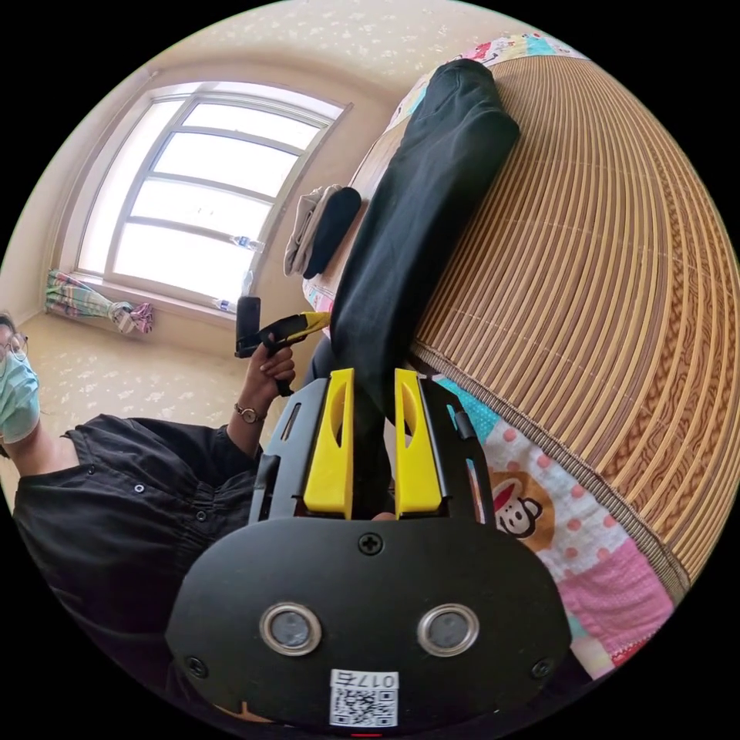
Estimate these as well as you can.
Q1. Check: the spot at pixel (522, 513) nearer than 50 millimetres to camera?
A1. no

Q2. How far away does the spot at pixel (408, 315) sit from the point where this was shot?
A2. 195 millimetres

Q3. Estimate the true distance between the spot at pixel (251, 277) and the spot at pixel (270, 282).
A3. 157 millimetres

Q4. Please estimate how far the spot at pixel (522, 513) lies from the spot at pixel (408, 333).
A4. 178 millimetres

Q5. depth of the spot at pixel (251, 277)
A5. 1336 millimetres

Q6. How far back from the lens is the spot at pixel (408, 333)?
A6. 201 millimetres

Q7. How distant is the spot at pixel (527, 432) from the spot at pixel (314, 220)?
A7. 683 millimetres

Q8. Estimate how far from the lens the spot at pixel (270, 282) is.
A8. 1370 millimetres

